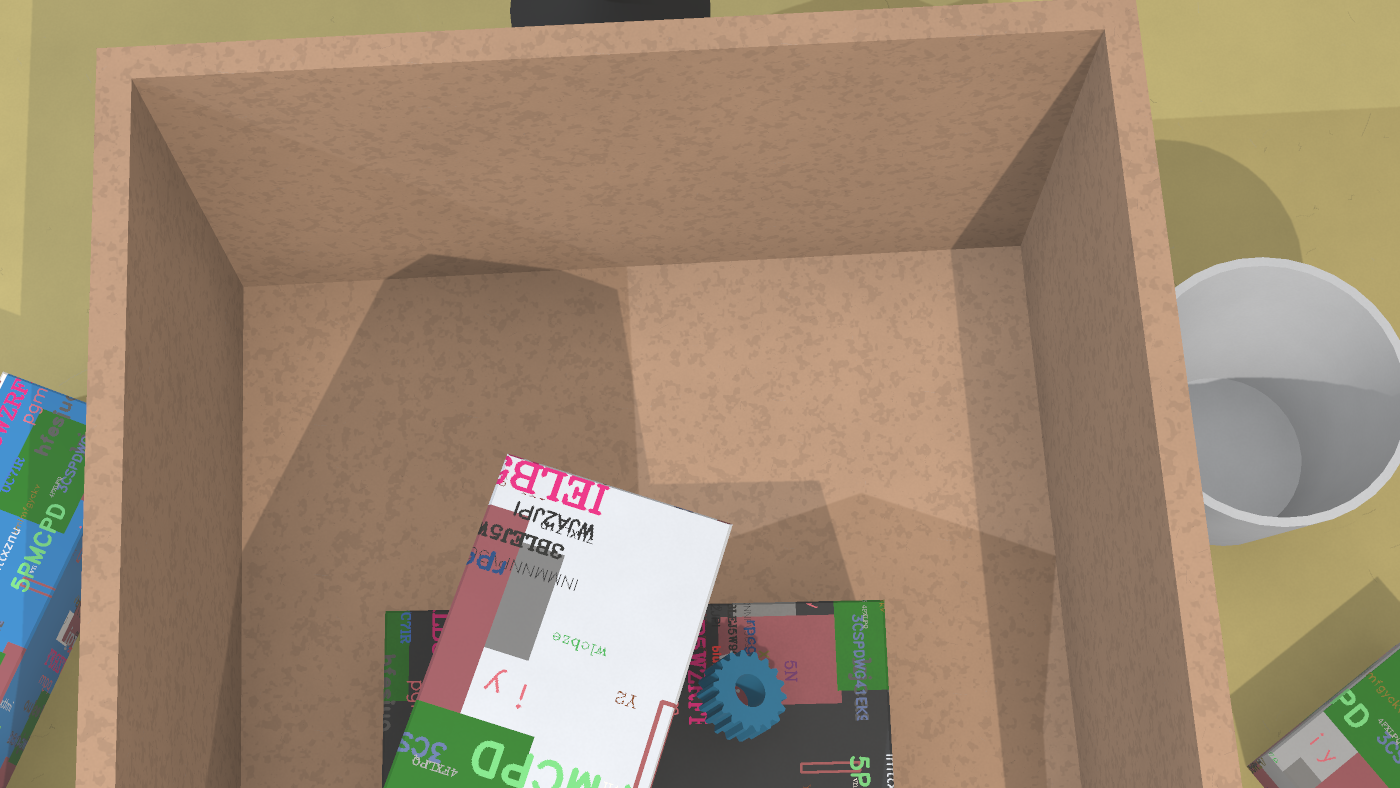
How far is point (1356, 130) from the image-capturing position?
81.0cm

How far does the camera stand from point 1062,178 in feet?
2.32

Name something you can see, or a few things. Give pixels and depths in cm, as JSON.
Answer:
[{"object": "gear", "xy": [727, 700], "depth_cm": 65.5}]

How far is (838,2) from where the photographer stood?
825 mm

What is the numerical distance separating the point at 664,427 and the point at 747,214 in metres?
0.08

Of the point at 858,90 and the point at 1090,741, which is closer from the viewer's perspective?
the point at 858,90

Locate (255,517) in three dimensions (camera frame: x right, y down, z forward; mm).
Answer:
(-154, 43, 759)

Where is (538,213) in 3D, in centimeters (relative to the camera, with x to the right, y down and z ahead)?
(-5.4, -6.1, 73.7)

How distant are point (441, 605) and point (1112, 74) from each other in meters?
0.29

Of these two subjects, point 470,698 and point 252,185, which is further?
point 252,185

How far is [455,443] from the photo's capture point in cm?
76.7

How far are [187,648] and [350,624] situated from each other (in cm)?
9.5

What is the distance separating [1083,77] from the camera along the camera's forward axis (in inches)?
26.09

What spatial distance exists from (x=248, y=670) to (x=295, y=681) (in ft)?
0.05

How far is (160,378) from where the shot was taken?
2.108 feet

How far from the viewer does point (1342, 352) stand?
727 mm

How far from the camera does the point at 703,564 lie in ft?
2.04

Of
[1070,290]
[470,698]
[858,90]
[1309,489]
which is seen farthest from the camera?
[1309,489]
